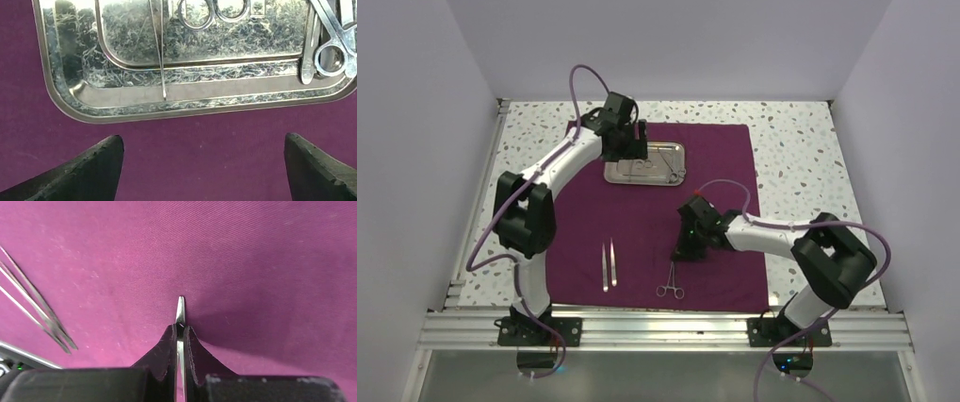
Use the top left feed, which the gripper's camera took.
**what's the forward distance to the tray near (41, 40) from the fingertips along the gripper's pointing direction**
3.5 in

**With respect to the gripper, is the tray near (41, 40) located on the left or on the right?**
left

